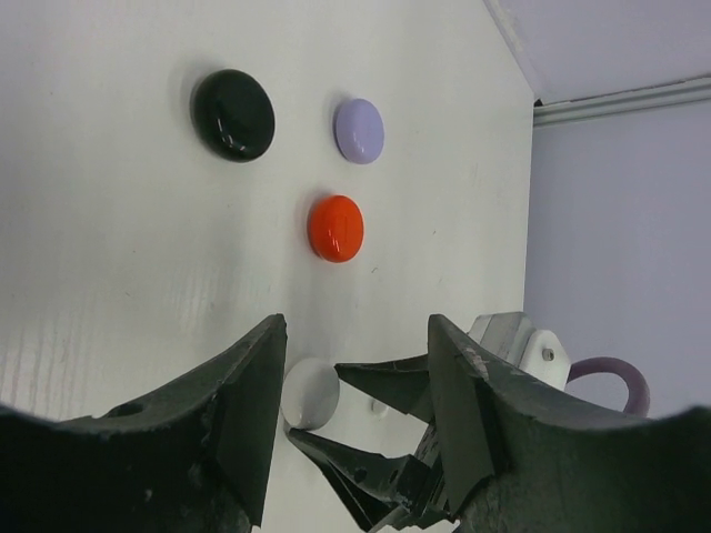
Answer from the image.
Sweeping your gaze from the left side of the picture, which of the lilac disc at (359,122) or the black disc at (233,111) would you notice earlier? the black disc
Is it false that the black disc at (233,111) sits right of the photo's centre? yes
